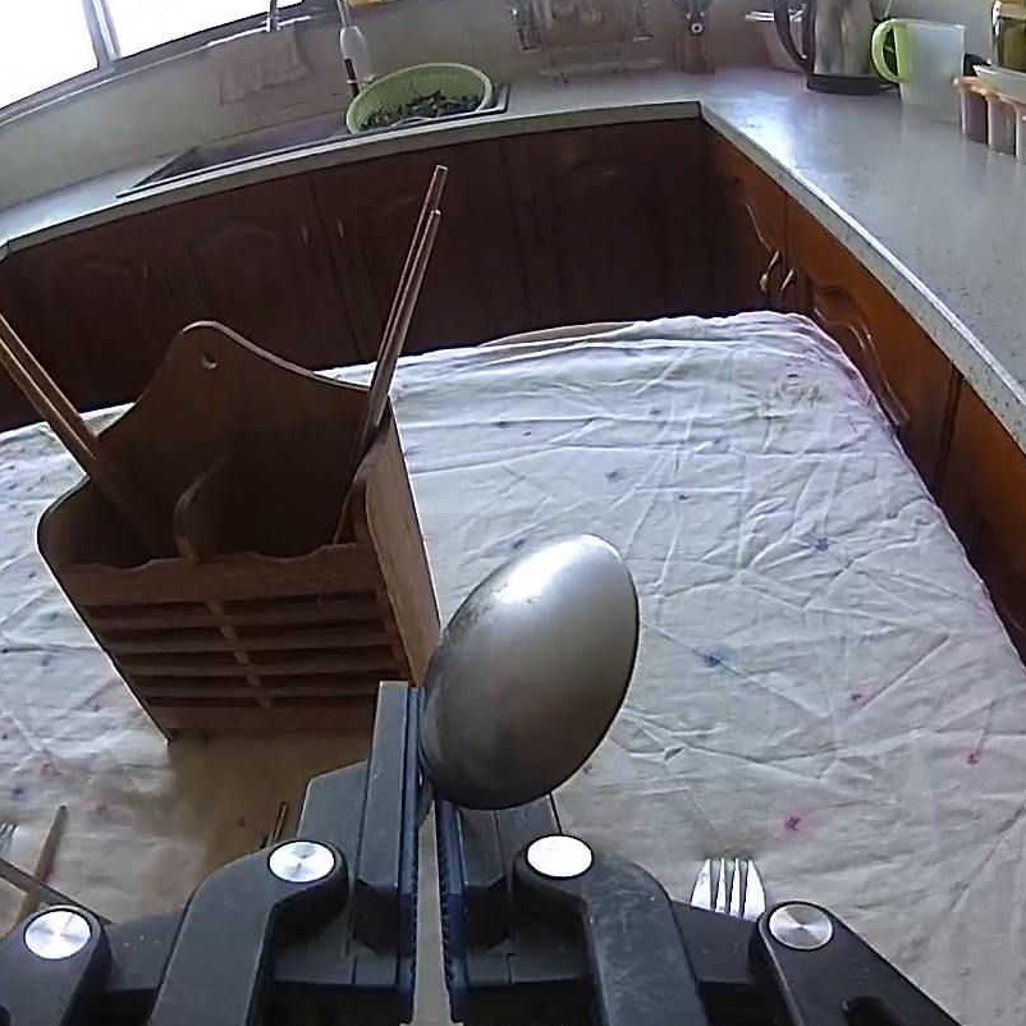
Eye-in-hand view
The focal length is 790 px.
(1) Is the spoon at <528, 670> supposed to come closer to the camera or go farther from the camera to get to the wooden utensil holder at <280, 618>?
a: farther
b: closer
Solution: a
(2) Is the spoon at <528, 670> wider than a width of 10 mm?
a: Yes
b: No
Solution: a
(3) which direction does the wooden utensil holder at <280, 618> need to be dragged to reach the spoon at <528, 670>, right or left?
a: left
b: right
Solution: b
